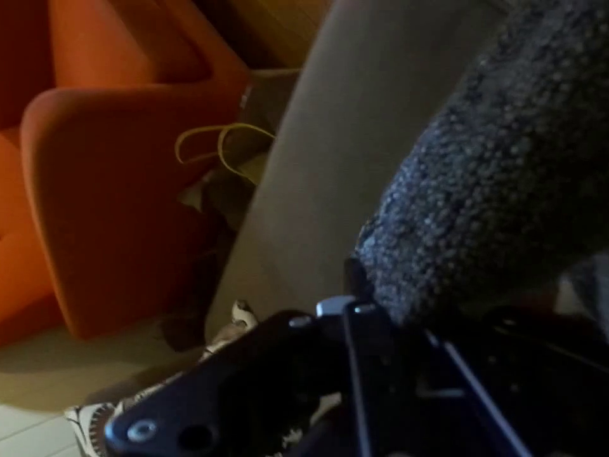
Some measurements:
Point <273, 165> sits 635 millimeters from the camera.
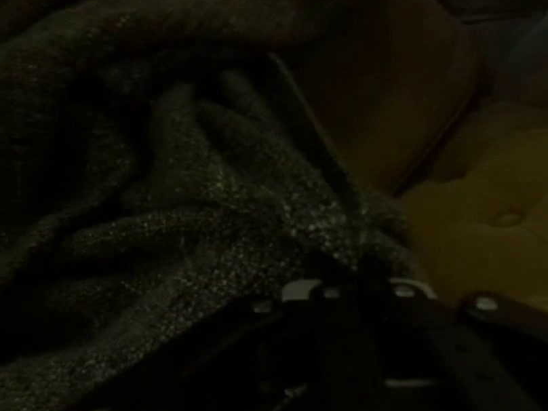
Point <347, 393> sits 84 millimeters from the camera.
